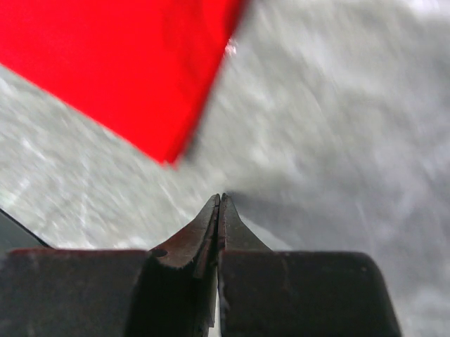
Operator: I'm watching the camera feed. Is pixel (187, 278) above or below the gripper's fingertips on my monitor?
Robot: Below
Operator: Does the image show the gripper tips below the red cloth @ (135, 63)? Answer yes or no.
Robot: Yes
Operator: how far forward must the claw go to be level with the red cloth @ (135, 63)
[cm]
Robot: 3.9 cm
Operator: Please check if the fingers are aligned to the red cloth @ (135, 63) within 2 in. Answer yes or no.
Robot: No
